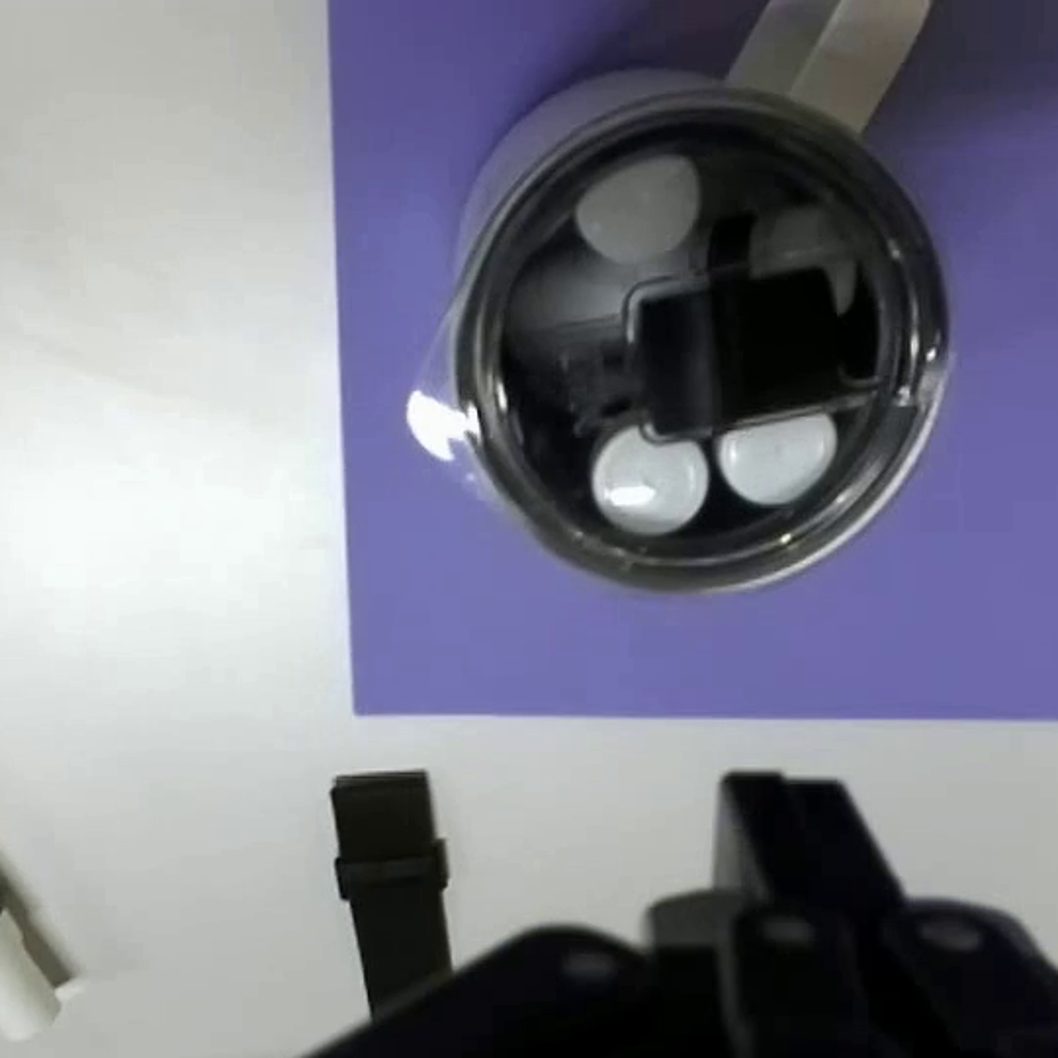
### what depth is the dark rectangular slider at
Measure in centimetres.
24.7

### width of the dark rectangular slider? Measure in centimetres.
2.4

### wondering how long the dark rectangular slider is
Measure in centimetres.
3.6

